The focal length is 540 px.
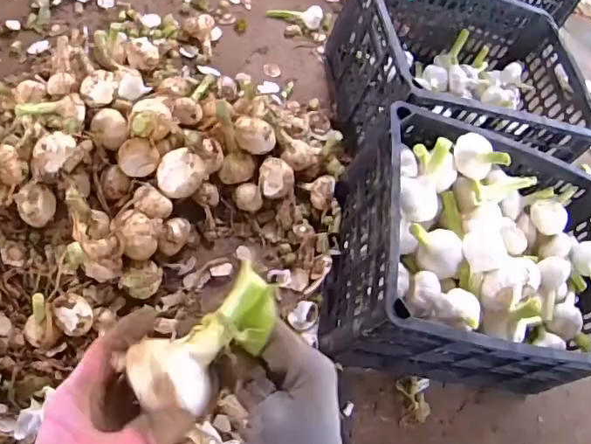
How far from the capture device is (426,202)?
66.7cm

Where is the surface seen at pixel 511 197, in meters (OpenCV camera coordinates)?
(0.343, -0.036, 0.792)

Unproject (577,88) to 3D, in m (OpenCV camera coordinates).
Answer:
(0.569, -0.245, 0.921)

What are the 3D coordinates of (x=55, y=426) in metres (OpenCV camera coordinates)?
(-0.132, 0.119, 0.269)

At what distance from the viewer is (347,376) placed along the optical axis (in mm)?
790

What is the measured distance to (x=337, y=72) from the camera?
0.993m

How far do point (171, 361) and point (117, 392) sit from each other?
0.170ft

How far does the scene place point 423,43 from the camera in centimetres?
103.8

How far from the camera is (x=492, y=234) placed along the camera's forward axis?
709mm

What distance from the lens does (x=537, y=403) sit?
2.863 ft

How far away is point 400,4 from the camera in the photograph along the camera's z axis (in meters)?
0.961

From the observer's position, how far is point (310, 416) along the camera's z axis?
31.0 cm

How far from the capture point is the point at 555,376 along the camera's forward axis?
2.474ft
